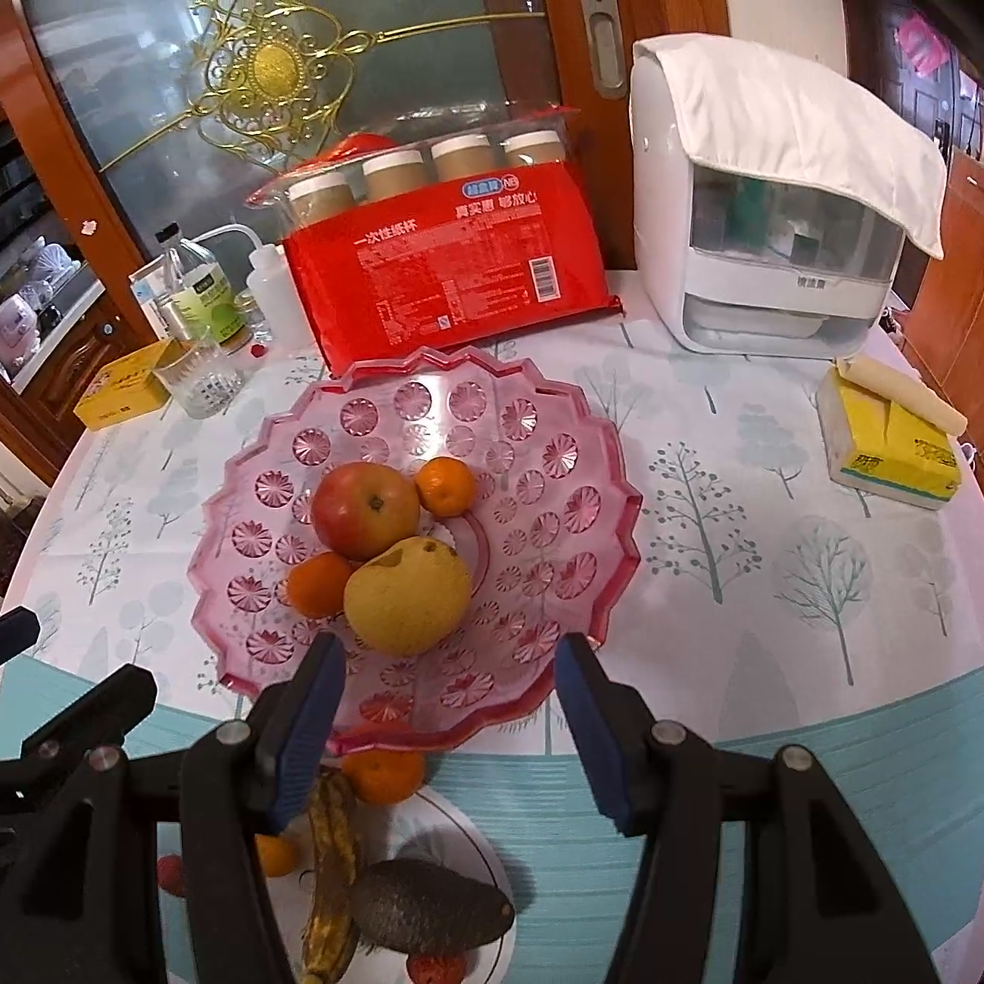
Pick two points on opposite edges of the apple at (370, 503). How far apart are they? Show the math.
Actual size ~ 6.8 cm
Opposite edges: (317, 534), (409, 481)
Size in the image = sqrt((409 - 317)**2 + (534 - 481)**2) = 106 px
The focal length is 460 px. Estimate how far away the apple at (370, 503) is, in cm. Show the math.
Depth = focal length * actual size / size in the image = 460 * 6.8 / 106 = 29.5 cm
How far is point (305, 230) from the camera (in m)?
0.32
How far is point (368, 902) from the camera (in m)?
0.17
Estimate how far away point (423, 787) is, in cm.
23.7
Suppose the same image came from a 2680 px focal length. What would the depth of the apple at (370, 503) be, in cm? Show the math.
Depth = focal length * actual size / size in the image = 2680 * 6.8 / 106 = 171.9 cm
